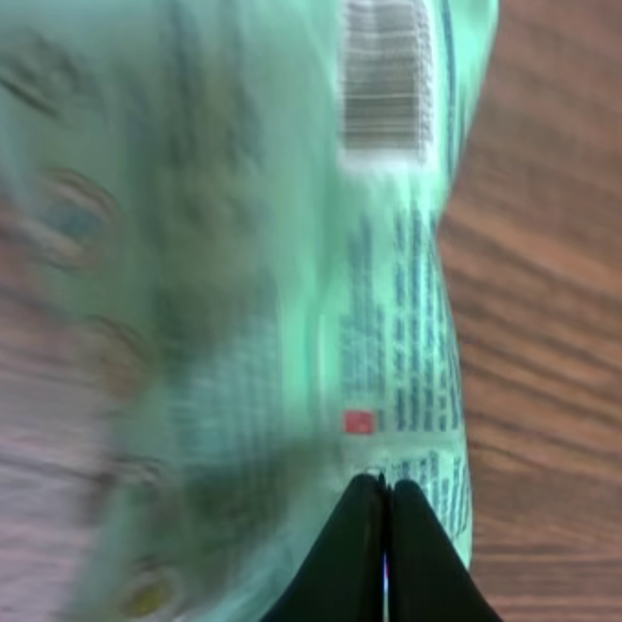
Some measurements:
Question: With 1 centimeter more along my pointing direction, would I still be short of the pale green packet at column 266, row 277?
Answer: Yes

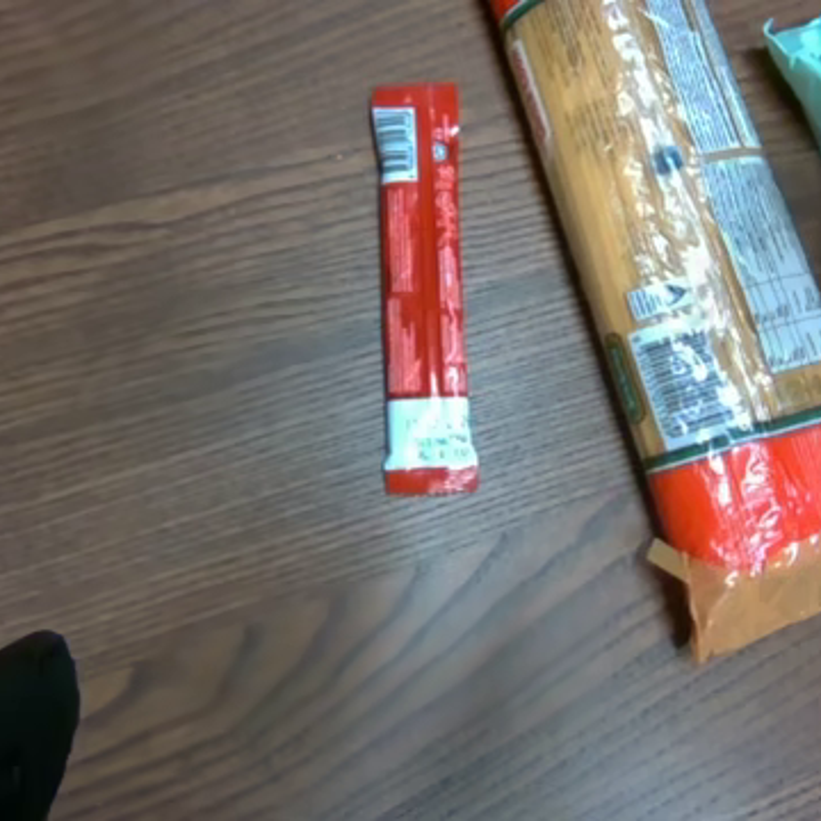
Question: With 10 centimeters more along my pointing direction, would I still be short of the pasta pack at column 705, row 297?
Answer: Yes

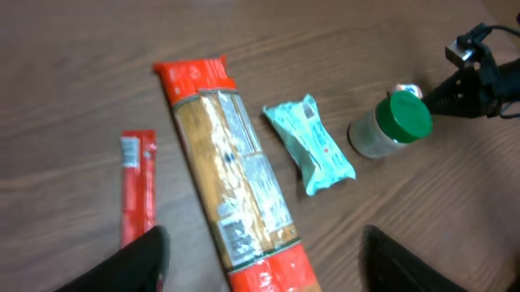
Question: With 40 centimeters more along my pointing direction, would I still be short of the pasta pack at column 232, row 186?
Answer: No

